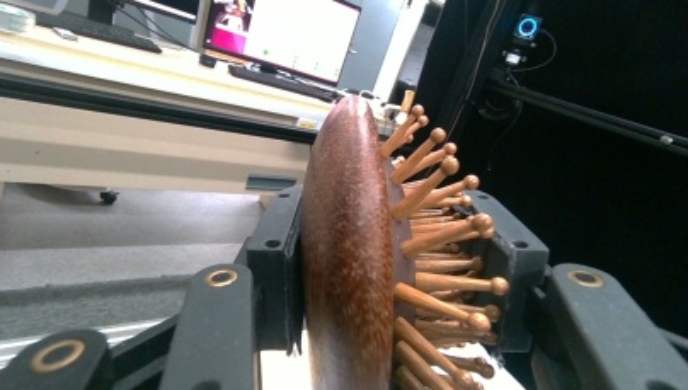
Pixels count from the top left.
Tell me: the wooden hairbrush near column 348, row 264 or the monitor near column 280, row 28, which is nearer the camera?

the wooden hairbrush

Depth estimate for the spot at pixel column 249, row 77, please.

1.41 metres

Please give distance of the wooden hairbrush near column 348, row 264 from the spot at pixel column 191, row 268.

1.54 metres

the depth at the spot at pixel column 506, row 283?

0.08 metres

